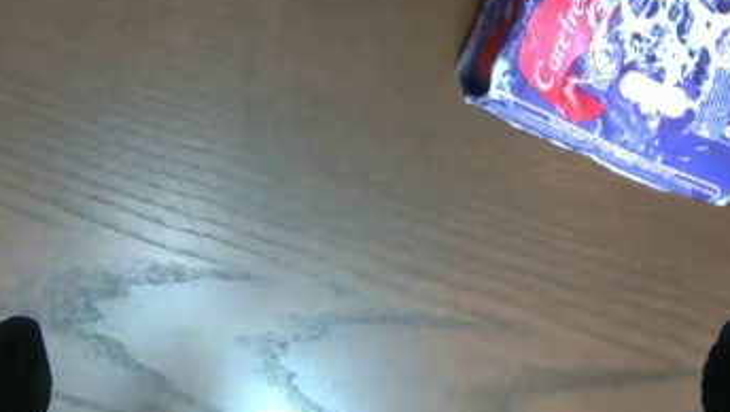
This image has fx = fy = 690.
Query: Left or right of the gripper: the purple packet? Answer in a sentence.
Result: Relative to the end effector, the purple packet falls on the right.
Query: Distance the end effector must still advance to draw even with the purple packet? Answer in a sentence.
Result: Along where the gripper points, the separation between its tips and the purple packet is 172 mm.
